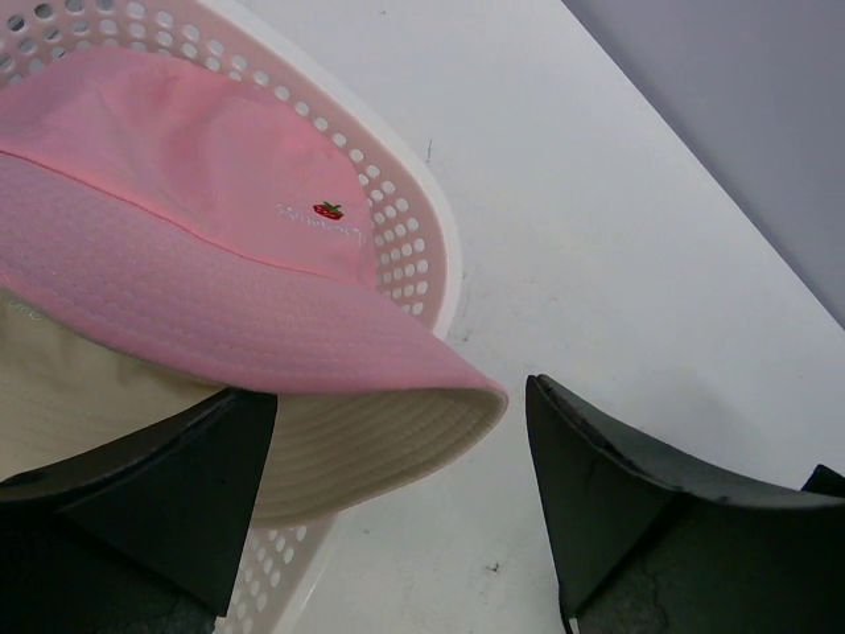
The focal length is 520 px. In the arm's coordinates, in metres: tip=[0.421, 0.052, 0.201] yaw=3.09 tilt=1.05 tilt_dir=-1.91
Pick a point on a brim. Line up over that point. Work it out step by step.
Brim: at (379, 403)
Spot straight below the gripper: (402, 382)
Gap right in the picture ≈ 0.008 m, ignoring height (the point only appears left of the landing spot because of the viewpoint)
Gap up in the picture ≈ -0.009 m
Picture right, in the arm's axes = (cos(yaw), sin(yaw)) = (cos(3.09), sin(3.09)) = (-0.999, 0.052)
Picture up, in the arm's axes = (-sin(yaw), cos(yaw)) = (-0.052, -0.999)
Move = gap right · picture right + gap up · picture up = 0.008 · (-0.999, 0.052) + (-0.009) · (-0.052, -0.999) = (-0.008, 0.009) m
Target = tip + move = (0.421, 0.052) + (-0.008, 0.009) = (0.413, 0.061) m
Length of the move = √((-0.008)² + 0.009²) = 0.012 m
Lined up before the move (within 0.02 m)? 0.012 < 0.02, so yes
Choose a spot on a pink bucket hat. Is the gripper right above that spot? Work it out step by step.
Pink bucket hat: at (174, 168)
Spot straight below the gripper: (402, 382)
Gap right in the picture ≈ -0.064 m
Gap up in the picture ≈ 0.091 m
Picture right, in the arm's axes = (cos(yaw), sin(yaw)) = (cos(3.09), sin(3.09)) = (-0.999, 0.052)
Picture up, in the arm's axes = (-sin(yaw), cos(yaw)) = (-0.052, -0.999)
Move = gap right · picture right + gap up · picture up = -0.064 · (-0.999, 0.052) + 0.091 · (-0.052, -0.999) = (0.059, -0.094) m
Target = tip + move = (0.421, 0.052) + (0.059, -0.094) = (0.480, -0.042) m
Length of the move = √(0.059² + (-0.094)²) = 0.111 m
Lined up (within 0.02 m)? 0.111 ≥ 0.02, so no
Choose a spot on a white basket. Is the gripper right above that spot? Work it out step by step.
White basket: at (215, 33)
Spot straight below the gripper: (402, 382)
Gap right in the picture ≈ -0.050 m
Gap up in the picture ≈ 0.158 m
Picture right, in the arm's axes = (cos(yaw), sin(yaw)) = (cos(3.09), sin(3.09)) = (-0.999, 0.052)
Picture up, in the arm's axes = (-sin(yaw), cos(yaw)) = (-0.052, -0.999)
Move = gap right · picture right + gap up · picture up = -0.050 · (-0.999, 0.052) + 0.158 · (-0.052, -0.999) = (0.042, -0.160) m
Target = tip + move = (0.421, 0.052) + (0.042, -0.160) = (0.463, -0.108) m
Length of the move = √(0.042² + (-0.160)²) = 0.165 m
Lined up (within 0.02 m)? 0.165 ≥ 0.02, so no
